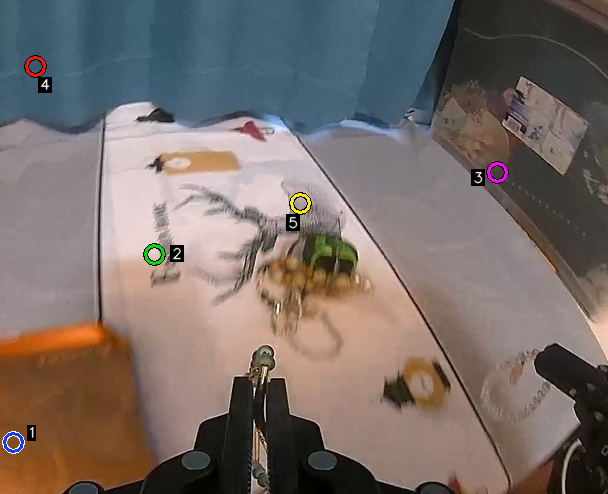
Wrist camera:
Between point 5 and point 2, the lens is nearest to point 2.
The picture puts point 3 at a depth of 64.1 cm.
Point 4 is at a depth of 40.0 cm.
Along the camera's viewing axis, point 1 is 18.0 cm out.
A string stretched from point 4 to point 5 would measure 46.3 cm.
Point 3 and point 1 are 81.2 cm apart.
